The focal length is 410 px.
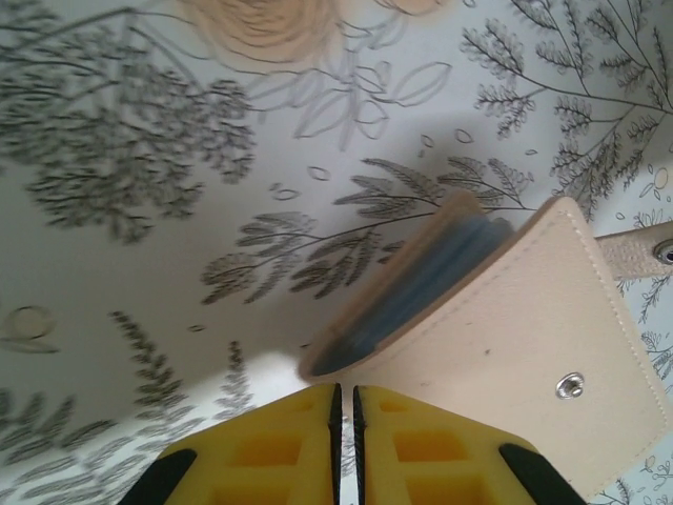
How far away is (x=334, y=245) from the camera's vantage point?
0.111 metres

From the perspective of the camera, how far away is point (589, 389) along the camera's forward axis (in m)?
0.114

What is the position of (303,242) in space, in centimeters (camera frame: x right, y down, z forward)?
(-1.0, -0.3, 10.8)

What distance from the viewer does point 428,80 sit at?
0.114 meters

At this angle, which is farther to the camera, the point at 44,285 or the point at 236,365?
the point at 236,365

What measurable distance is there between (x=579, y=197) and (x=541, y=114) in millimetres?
37

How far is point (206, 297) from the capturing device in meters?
0.100

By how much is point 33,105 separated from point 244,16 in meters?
0.047

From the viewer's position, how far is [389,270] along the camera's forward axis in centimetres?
12.1

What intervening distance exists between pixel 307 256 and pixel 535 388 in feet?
0.230

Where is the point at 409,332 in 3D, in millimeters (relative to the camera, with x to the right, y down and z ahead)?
(16, 18, 92)

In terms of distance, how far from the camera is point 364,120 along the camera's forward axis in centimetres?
10.8

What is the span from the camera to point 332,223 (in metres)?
0.110

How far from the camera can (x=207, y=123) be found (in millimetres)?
92

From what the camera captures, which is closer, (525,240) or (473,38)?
(525,240)

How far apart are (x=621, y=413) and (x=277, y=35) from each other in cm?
14.3

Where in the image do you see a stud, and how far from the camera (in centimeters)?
(570, 386), 11.2 centimeters
